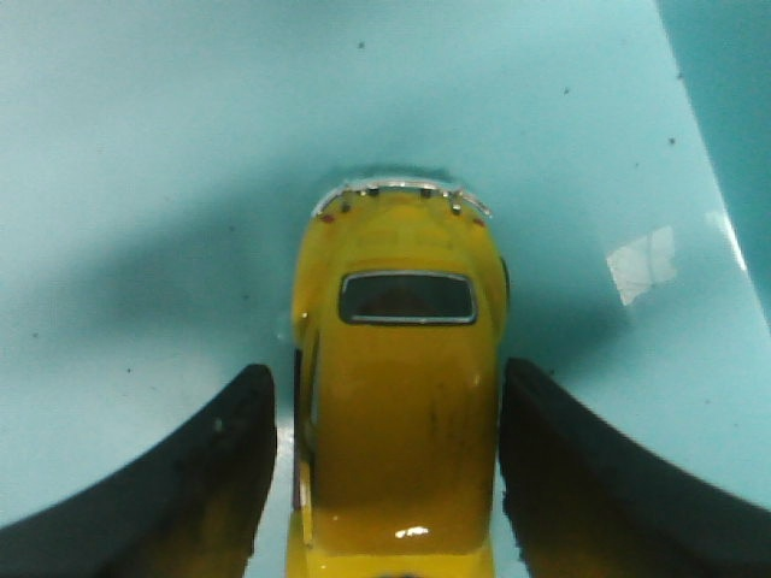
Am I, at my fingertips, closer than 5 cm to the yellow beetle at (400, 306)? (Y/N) Y
